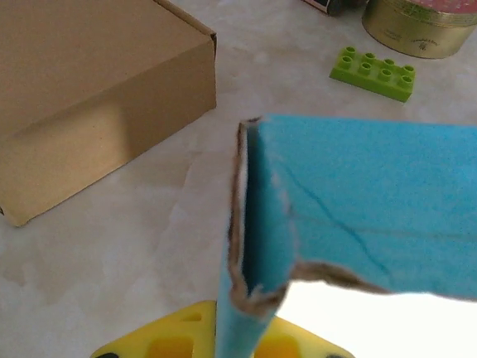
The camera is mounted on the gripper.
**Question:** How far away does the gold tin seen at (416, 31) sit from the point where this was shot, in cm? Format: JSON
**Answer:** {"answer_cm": 27.8}

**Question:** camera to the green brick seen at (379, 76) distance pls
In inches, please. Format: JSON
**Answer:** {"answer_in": 10.0}

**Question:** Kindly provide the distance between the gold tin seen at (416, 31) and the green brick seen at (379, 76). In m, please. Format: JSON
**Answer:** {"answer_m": 0.071}

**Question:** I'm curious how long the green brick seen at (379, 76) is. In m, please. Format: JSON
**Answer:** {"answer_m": 0.061}

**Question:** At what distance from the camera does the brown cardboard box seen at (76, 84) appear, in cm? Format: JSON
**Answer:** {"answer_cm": 16.2}

